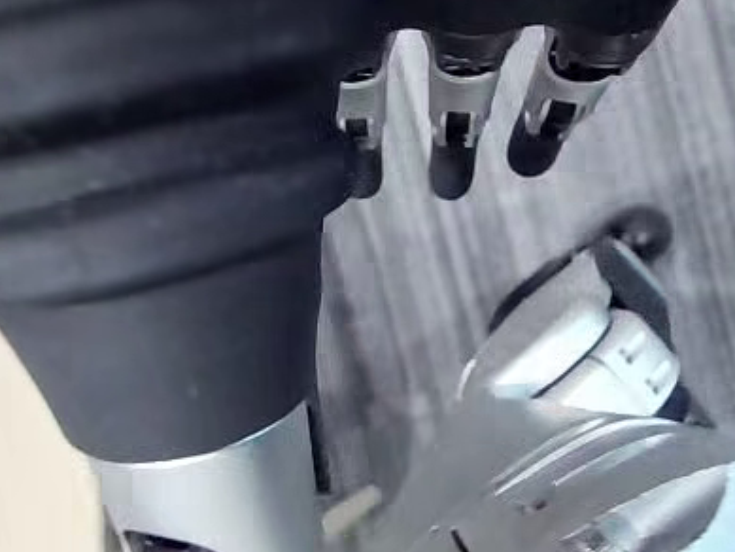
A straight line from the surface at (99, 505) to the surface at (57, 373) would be 0.231 metres long.
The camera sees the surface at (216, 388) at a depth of 0.061 metres.
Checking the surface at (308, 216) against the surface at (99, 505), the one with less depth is the surface at (308, 216).
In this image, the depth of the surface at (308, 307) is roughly 0.067 metres.
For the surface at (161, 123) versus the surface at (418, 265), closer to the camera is the surface at (161, 123).
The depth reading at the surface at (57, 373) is 0.059 metres.
